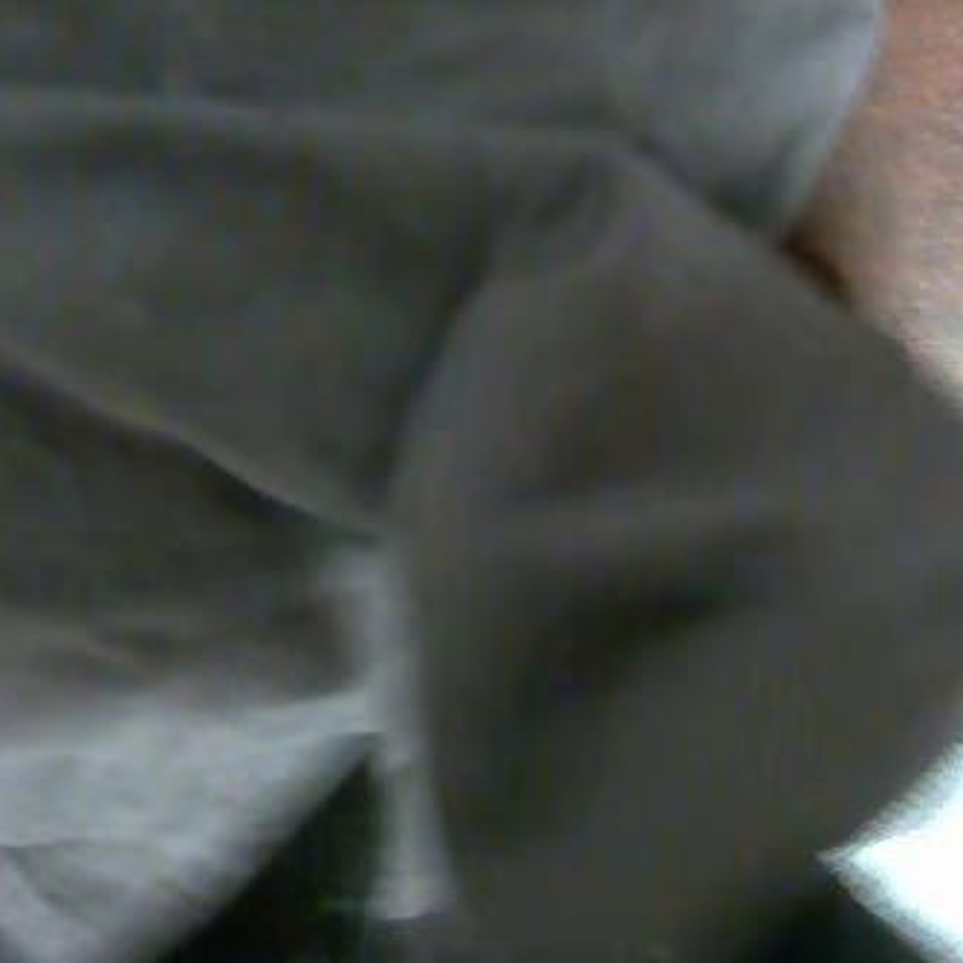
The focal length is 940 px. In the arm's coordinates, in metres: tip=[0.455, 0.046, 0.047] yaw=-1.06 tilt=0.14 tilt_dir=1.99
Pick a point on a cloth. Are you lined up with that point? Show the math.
Cloth: pixel (160, 299)
Spot straight below the gripper: (561, 676)
Gap right in the image: about -0.056 m
Gap up in the image: about 0.038 m
Image right, in the arm's axes = (cos(yaw), sin(yaw)) = (cos(-1.06), sin(-1.06)) = (0.489, -0.872)
Image up, in the arm's axes = (-sin(yaw), cos(yaw)) = (0.872, 0.489)
Move = gap right * image right + gap up * image up = -0.056 * (0.489, -0.872) + 0.038 * (0.872, 0.489) = (0.006, 0.067) m
New position = tip + move = (0.455, 0.046) + (0.006, 0.067) = (0.461, 0.113) m
Length of the move = sqrt(0.006^2 + 0.067^2) = 0.067 m
Lined up (within 0.02 m)? 0.067 >= 0.02, so no
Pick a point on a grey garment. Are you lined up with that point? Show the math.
Grey garment: pixel (675, 36)
Spot straight below the gripper: (561, 676)
Gap right in the image: about 0.009 m
Gap up in the image: about 0.069 m
Image right, in the arm's axes = (cos(yaw), sin(yaw)) = (cos(-1.06), sin(-1.06)) = (0.489, -0.872)
Image up, in the arm's axes = (-sin(yaw), cos(yaw)) = (0.872, 0.489)
Move = gap right * image right + gap up * image up = 0.009 * (0.489, -0.872) + 0.069 * (0.872, 0.489) = (0.065, 0.026) m
New position = tip + move = (0.455, 0.046) + (0.065, 0.026) = (0.520, 0.072) m
Length of the move = sqrt(0.065^2 + 0.026^2) = 0.070 m
Lined up (within 0.02 m)? 0.070 >= 0.02, so no
